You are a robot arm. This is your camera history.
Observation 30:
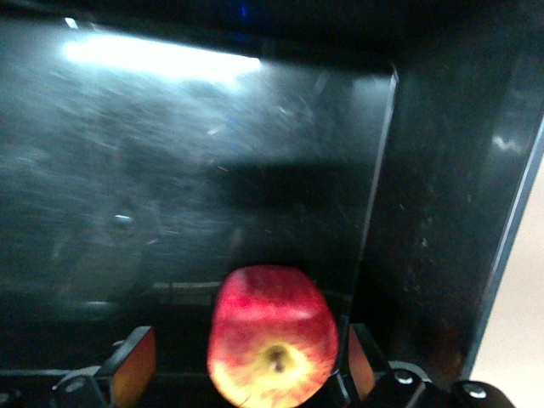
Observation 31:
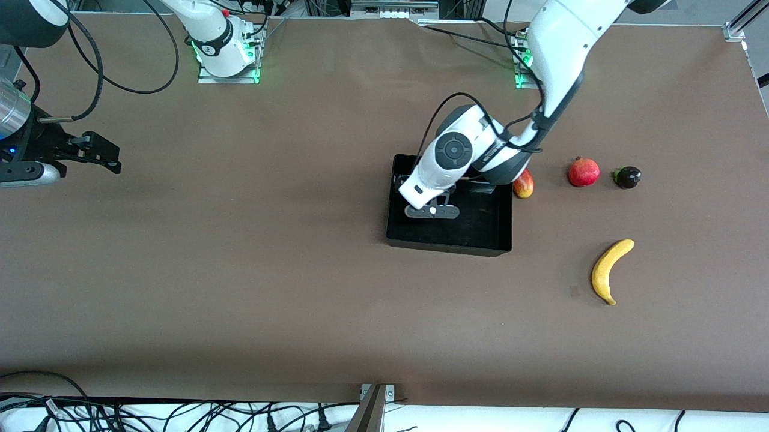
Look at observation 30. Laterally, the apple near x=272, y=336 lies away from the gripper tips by 0.009 m to the right.
